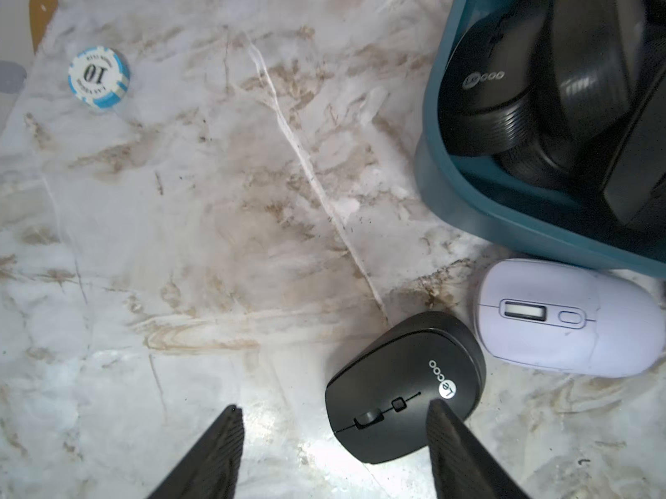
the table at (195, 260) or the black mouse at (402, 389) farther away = The table.
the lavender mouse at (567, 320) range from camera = 15 centimetres.
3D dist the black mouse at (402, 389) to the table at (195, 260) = 15 centimetres.
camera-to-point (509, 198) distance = 19 centimetres.
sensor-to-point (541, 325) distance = 15 centimetres.
